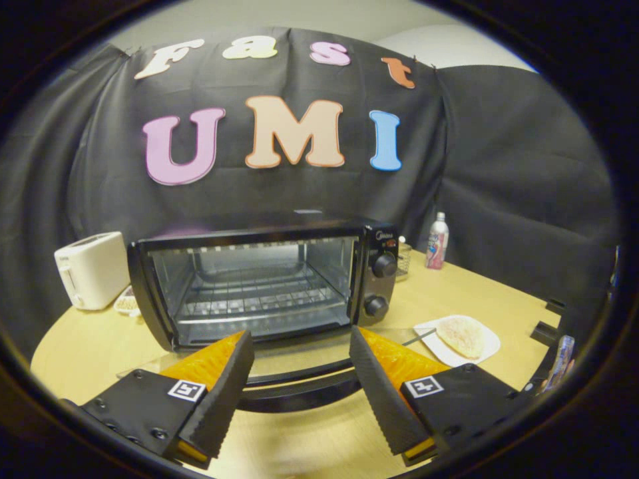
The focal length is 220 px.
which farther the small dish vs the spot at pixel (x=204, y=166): The spot at pixel (x=204, y=166)
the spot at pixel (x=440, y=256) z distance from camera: 61 centimeters
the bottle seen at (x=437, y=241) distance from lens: 60 centimeters
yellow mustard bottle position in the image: Not found
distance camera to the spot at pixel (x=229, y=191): 65 centimeters
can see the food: True
